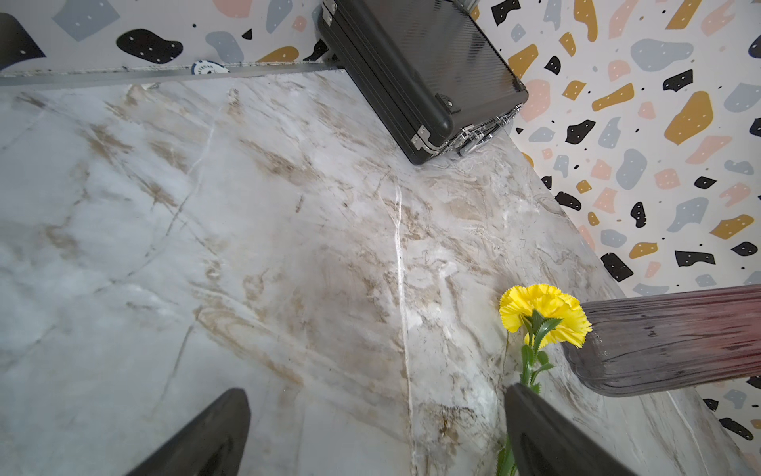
Prompt: How far does the hand have to reach forward to get level with the black case at pixel (440, 86) in meters?
Response: roughly 0.261 meters

Prompt: Would you say the black case at pixel (440, 86) is left or right of the gripper?
Response: right

